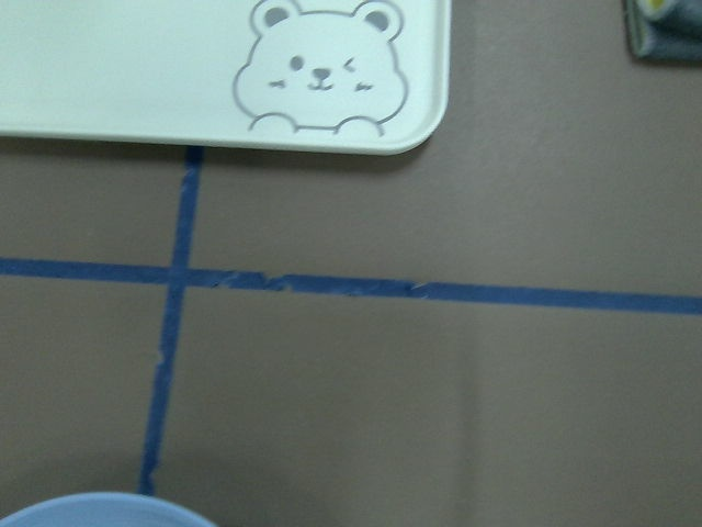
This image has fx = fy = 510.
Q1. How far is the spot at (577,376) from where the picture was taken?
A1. The camera is separated from the spot at (577,376) by 26.9 cm.

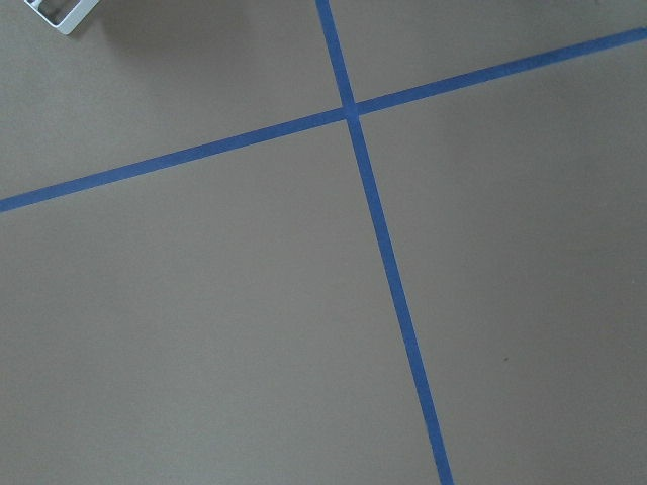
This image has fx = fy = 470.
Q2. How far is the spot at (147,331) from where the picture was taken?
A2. The camera is separated from the spot at (147,331) by 37.9 cm.

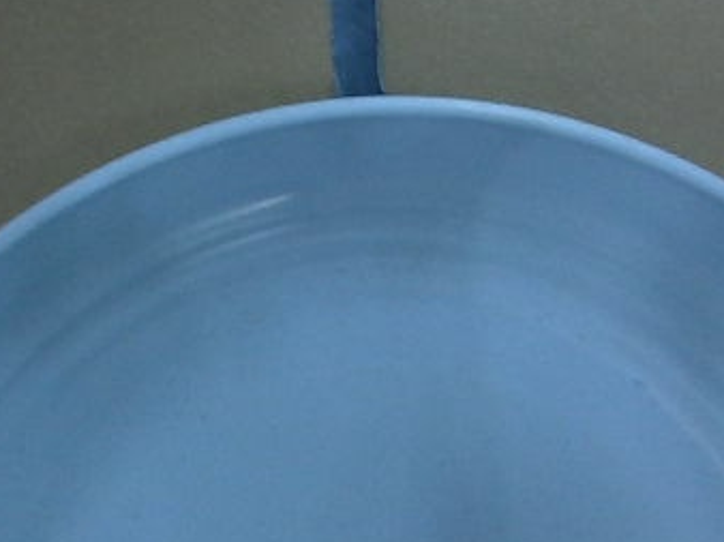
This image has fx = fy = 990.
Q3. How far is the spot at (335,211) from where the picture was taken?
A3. The camera is separated from the spot at (335,211) by 17.1 cm.

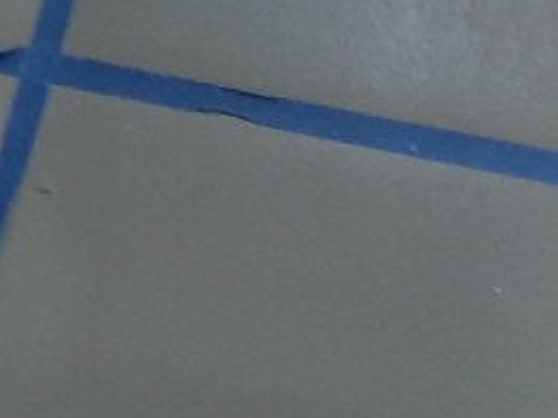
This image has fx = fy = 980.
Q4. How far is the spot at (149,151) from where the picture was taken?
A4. The camera is separated from the spot at (149,151) by 28.9 cm.

